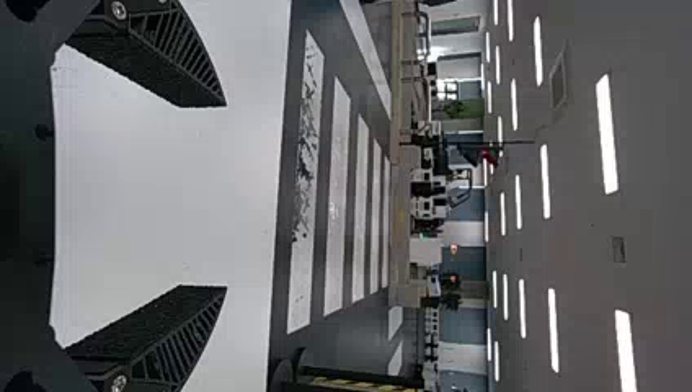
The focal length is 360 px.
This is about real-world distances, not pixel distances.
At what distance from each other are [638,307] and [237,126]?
3.924m

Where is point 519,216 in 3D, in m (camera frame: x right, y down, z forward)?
(3.851, 0.502, 8.090)

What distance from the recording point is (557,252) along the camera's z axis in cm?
540.4

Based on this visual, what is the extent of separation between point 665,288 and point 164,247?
3645 millimetres

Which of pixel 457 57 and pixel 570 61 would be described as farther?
pixel 457 57

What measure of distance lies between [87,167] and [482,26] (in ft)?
46.853

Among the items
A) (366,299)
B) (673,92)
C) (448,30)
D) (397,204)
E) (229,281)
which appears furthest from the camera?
(448,30)

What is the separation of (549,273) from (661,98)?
3783 millimetres

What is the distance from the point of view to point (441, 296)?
45.222 ft

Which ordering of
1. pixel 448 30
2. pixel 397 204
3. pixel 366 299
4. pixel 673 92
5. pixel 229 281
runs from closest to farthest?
pixel 229 281
pixel 673 92
pixel 366 299
pixel 397 204
pixel 448 30

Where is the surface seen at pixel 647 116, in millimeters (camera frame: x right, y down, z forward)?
(2532, -667, 3010)

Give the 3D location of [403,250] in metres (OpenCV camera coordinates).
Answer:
(1.075, 1.155, 7.294)

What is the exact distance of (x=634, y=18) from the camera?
3.249m

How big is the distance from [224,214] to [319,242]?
2.538m

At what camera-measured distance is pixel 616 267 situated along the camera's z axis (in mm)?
3552

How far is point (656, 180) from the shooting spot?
286.5 cm

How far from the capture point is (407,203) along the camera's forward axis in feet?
25.687

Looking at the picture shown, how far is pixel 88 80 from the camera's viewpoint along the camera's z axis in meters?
0.297

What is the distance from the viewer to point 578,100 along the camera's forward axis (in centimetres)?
455.4

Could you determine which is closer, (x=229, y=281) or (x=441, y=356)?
(x=229, y=281)

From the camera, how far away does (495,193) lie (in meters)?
11.513

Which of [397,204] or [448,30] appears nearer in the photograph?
[397,204]

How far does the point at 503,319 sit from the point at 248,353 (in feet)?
35.999
